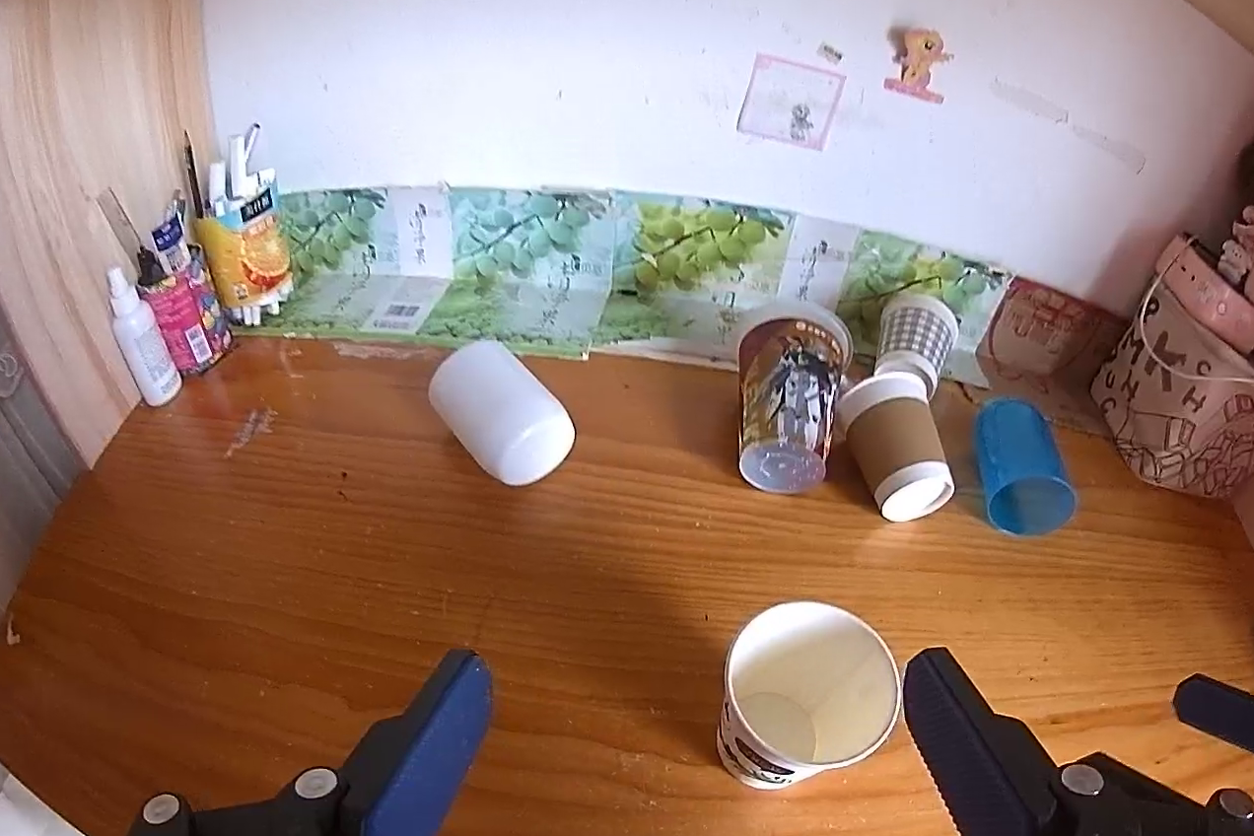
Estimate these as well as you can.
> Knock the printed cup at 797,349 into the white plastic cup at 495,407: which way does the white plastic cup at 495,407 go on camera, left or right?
Left
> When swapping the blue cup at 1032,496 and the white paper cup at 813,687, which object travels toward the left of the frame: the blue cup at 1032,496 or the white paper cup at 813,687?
The blue cup
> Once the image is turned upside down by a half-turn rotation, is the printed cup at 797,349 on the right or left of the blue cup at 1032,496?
Right
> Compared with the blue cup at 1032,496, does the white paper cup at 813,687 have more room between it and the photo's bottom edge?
No
